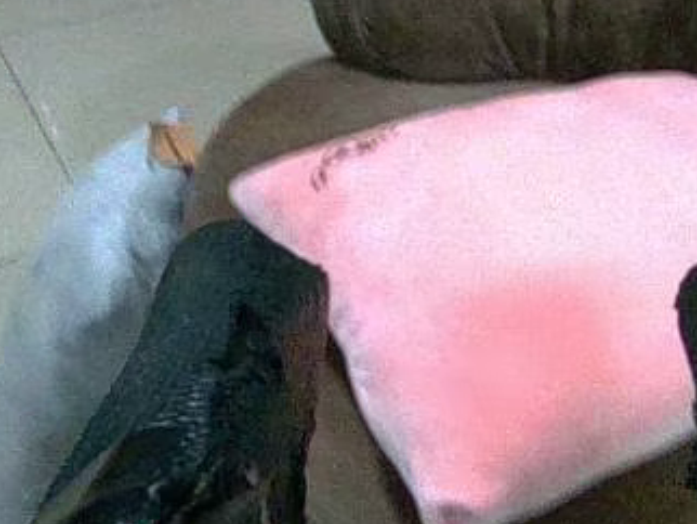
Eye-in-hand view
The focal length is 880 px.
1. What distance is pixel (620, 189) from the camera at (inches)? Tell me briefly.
From the lens, pixel (620, 189) is about 18.2 inches away.
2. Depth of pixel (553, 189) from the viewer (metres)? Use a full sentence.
Seen from the camera, pixel (553, 189) lies at a depth of 0.464 metres.
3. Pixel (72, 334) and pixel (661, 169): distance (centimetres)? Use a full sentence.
Pixel (661, 169) lies at a distance from pixel (72, 334) of about 41.6 centimetres.
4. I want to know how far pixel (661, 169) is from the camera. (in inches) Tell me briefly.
The camera is separated from pixel (661, 169) by 18.6 inches.
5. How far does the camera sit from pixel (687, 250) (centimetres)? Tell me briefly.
From the lens, pixel (687, 250) is about 43.5 centimetres away.
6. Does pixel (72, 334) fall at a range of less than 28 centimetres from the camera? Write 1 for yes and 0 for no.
0
